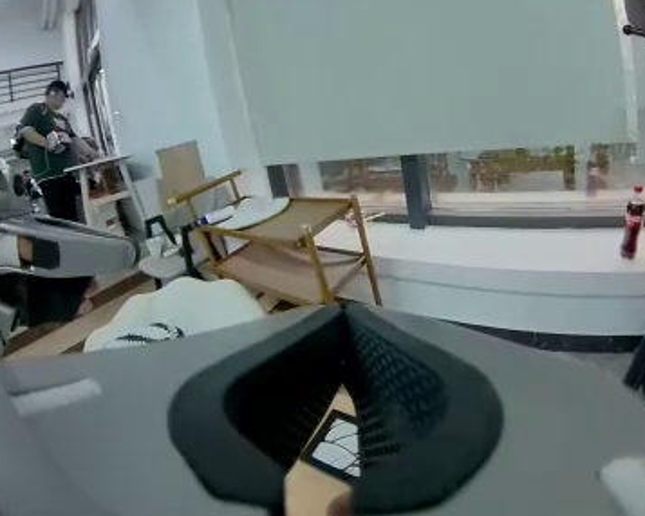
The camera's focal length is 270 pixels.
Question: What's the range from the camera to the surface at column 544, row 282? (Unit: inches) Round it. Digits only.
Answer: 28

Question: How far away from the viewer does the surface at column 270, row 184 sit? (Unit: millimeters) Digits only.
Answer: 1559

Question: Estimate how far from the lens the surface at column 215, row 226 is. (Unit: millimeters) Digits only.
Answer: 934

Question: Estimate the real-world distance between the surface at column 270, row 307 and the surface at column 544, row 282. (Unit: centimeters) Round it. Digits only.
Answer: 120

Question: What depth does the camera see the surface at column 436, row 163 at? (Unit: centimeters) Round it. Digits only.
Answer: 102

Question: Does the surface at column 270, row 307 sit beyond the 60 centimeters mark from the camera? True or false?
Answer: True.

